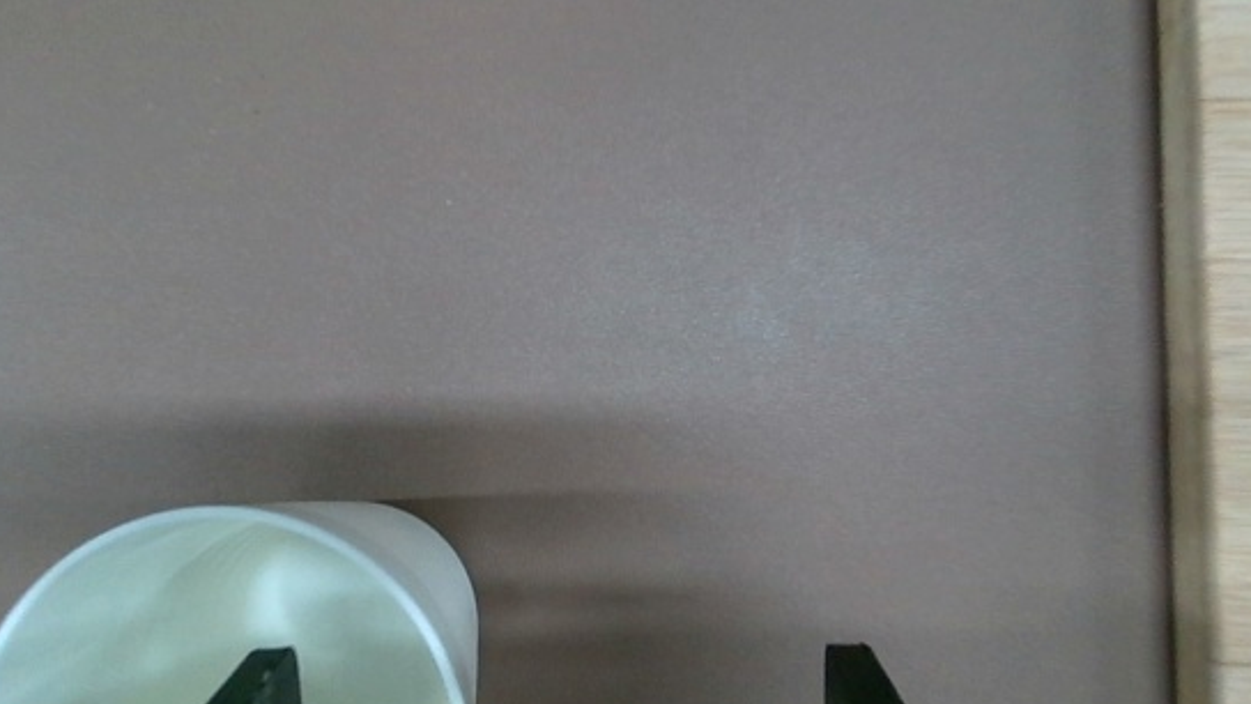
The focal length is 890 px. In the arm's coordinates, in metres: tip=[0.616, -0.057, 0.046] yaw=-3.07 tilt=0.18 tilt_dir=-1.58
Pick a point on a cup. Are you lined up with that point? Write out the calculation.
Cup: at (111, 652)
Where the gripper would land: (569, 595)
Offset right in the picture ≈ -0.079 m
Offset up in the picture ≈ 0.005 m (measured parallel to the ground, though from here the point appears below the landing spot)
Picture right, in the arm's axes = (cos(yaw), sin(yaw)) = (cos(-3.07), sin(-3.07)) = (-0.997, -0.072)
Picture up, in the arm's axes = (-sin(yaw), cos(yaw)) = (0.072, -0.997)
Move = offset right * picture right + offset up * picture up = -0.079 * (-0.997, -0.072) + 0.005 * (0.072, -0.997) = (0.079, 0.001) m
New position = tip + move = (0.616, -0.057) + (0.079, 0.001) = (0.695, -0.056) m
Distance to move = sqrt(0.079^2 + 0.001^2) = 0.079 m
Lined up (within 0.02 m)? 0.079 >= 0.02, so no
